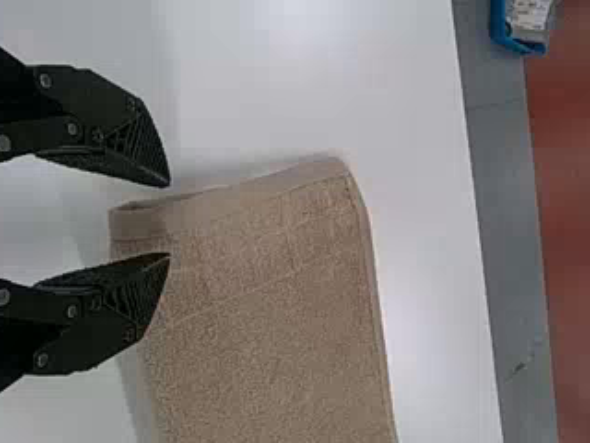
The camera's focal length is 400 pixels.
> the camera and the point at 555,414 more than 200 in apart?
no
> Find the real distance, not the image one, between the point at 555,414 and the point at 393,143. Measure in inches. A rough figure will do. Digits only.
97
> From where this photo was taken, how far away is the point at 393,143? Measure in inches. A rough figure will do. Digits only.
13
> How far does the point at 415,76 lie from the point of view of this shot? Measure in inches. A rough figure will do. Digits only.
13
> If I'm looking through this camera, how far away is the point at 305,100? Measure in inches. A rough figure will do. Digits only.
11
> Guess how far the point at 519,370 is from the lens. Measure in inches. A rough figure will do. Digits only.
73
